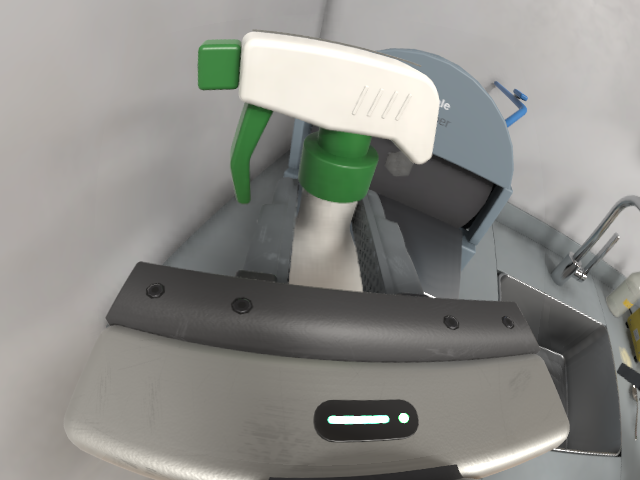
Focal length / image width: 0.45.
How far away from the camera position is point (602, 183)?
17.15 inches

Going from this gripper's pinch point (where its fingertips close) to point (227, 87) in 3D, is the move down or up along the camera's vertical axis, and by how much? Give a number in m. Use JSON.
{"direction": "up", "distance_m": 0.028}

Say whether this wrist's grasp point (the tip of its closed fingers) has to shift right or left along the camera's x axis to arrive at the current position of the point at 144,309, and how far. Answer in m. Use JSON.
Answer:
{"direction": "left", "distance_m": 0.041}

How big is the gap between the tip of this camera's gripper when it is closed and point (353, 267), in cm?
4.2

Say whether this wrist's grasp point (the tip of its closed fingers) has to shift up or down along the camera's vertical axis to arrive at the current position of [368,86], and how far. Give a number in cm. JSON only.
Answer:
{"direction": "up", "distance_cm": 3.1}

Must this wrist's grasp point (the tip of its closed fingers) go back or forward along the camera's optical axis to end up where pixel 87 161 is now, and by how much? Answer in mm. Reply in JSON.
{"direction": "forward", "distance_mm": 53}

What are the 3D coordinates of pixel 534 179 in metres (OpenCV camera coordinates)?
(0.497, -0.140, 0.527)

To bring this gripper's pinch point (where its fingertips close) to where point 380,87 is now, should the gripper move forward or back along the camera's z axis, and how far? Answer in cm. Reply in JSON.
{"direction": "back", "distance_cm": 6.2}

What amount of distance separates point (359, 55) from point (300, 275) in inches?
4.25

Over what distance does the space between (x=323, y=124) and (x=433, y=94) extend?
1.76 inches

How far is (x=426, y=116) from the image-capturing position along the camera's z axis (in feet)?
0.333

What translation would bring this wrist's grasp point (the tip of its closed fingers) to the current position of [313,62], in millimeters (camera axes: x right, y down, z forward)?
(-5, -34, -73)

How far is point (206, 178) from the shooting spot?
41.4 centimetres

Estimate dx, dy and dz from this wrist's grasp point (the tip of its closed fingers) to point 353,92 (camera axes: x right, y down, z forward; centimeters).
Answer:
(0.8, -2.9, -6.2)

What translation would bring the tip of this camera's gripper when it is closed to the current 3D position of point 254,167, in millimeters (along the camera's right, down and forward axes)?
(-134, -123, 398)

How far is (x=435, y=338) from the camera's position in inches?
2.37

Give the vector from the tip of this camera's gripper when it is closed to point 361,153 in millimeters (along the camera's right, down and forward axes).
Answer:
(13, -13, -40)

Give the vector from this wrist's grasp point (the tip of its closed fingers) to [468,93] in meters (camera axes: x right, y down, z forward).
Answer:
(0.155, -0.135, 0.099)

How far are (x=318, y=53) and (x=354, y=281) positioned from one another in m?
0.127

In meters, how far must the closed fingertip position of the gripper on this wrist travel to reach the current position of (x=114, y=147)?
0.237
